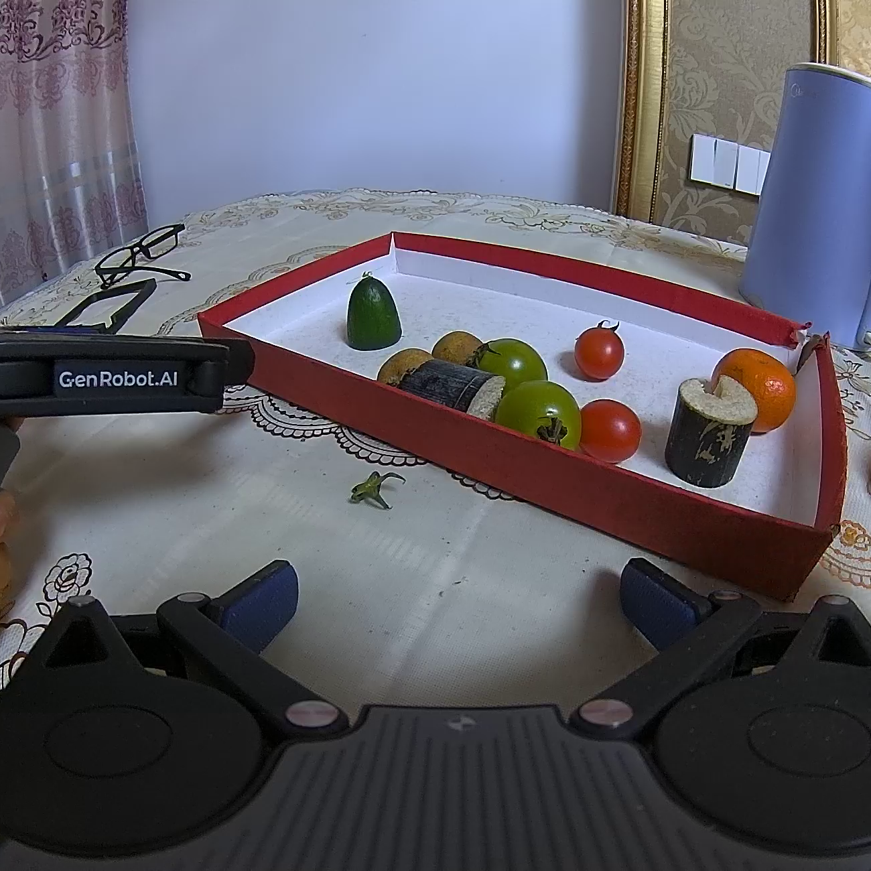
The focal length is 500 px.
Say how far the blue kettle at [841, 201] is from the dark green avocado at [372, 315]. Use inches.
13.9 in
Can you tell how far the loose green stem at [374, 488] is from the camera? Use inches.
7.4 in
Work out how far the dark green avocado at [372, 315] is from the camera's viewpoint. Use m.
0.264 m
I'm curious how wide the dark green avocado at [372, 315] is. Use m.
0.029 m
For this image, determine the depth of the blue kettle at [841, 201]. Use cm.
26.0 cm
